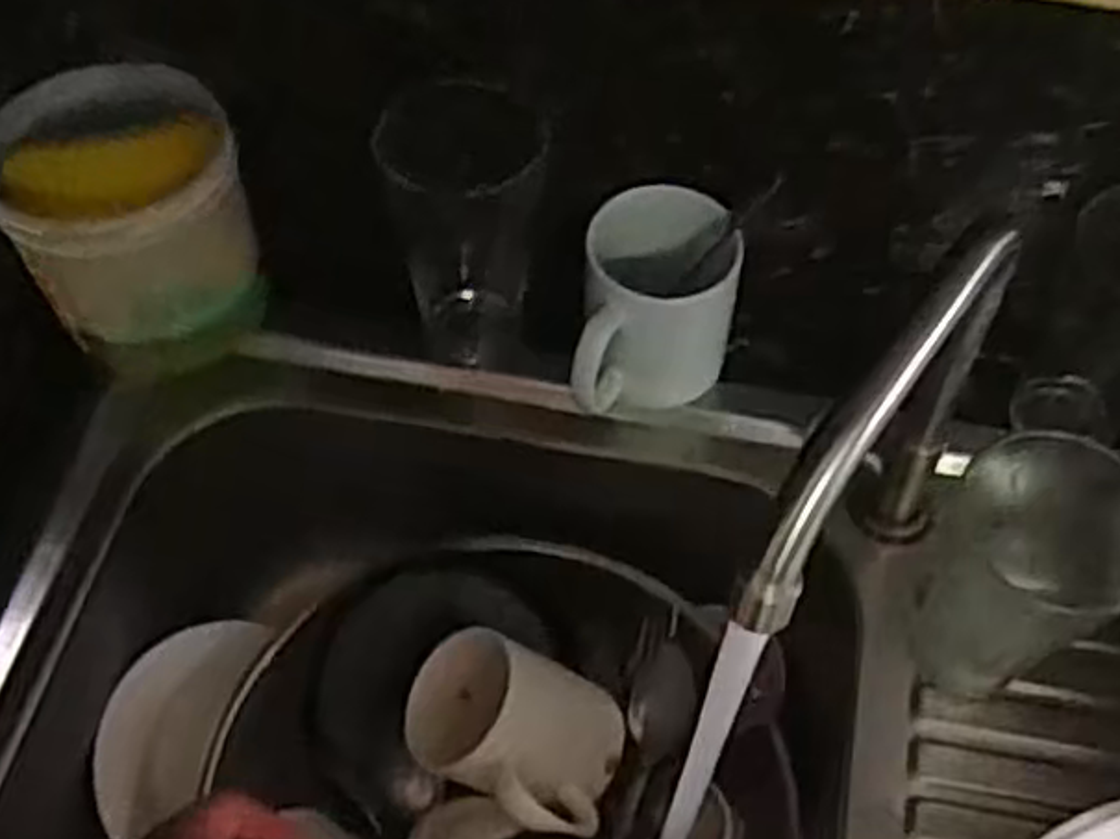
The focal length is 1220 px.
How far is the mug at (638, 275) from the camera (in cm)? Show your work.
Edge pixels: (656, 182), (656, 408)
True size ≈ 11.5 cm
Size in the image = 408 − 182 = 226 px
Depth = focal length × true size ÷ size in the image = 1220 × 11.5 ÷ 226 = 62.1 cm
